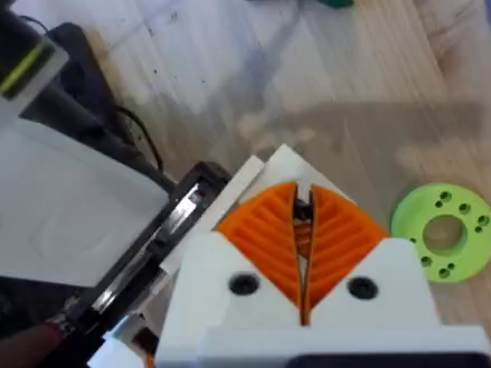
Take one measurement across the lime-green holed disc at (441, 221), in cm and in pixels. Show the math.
Actual span ≈ 9.1 cm
Opposite edges: (415, 190), (481, 268)
Span in the image = √((481 − 415)² + (268 − 190)²) = 102 px
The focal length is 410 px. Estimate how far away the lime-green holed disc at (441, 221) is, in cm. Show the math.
Depth = focal length × actual span ÷ span in the image = 410 × 9.1 ÷ 102 = 36.6 cm
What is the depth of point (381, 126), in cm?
36.8
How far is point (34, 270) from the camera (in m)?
0.18
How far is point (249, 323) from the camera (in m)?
0.11
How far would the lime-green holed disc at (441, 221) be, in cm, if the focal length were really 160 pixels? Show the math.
Depth = focal length × actual span ÷ span in the image = 160 × 9.1 ÷ 102 = 14.3 cm
